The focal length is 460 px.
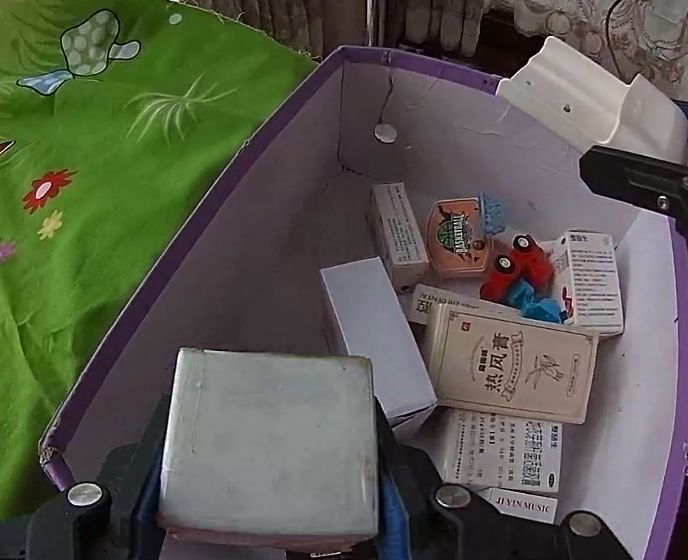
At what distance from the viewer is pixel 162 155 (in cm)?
23.4

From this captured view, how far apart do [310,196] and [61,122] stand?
186 millimetres

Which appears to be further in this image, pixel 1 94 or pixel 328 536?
pixel 1 94

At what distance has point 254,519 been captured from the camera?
0.077 meters

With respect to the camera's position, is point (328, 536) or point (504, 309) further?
point (504, 309)

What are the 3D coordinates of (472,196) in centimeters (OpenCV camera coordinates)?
(10.2, -6.4, 34.9)

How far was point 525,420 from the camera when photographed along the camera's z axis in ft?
0.755

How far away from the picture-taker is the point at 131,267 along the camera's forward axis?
0.190 meters

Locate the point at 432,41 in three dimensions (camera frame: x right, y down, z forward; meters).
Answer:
(0.310, -0.758, 1.334)

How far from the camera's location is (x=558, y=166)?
0.297 metres

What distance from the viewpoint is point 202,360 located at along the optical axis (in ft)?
0.312

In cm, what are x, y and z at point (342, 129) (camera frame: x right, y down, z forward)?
(0.1, -11.4, 34.0)

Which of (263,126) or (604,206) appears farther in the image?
(604,206)

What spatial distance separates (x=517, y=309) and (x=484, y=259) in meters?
0.053

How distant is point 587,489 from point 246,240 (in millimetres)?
250

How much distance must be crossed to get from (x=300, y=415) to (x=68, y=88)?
0.913 feet

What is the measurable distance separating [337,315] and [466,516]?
0.161 meters

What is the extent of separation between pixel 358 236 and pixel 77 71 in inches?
9.78

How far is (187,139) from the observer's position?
238 millimetres

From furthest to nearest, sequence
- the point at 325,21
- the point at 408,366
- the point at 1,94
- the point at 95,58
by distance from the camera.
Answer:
1. the point at 325,21
2. the point at 95,58
3. the point at 1,94
4. the point at 408,366

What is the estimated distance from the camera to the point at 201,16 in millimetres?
289

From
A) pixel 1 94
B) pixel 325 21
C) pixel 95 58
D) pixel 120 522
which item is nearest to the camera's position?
pixel 120 522

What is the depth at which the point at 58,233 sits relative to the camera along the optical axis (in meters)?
0.203
